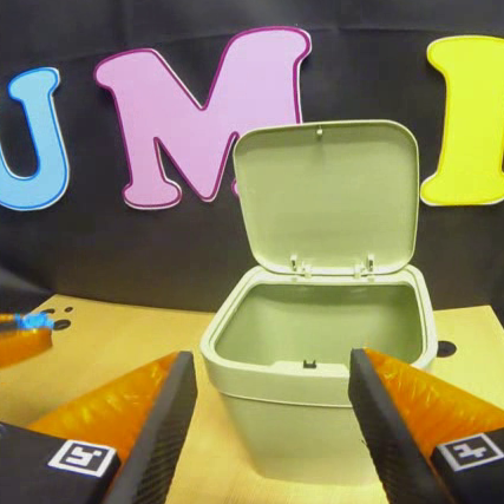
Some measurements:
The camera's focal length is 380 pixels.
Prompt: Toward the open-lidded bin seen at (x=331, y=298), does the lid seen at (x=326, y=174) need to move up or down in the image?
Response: down

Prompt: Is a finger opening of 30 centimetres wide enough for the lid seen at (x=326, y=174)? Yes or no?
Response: Yes

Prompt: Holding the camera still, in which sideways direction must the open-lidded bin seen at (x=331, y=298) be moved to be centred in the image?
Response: left

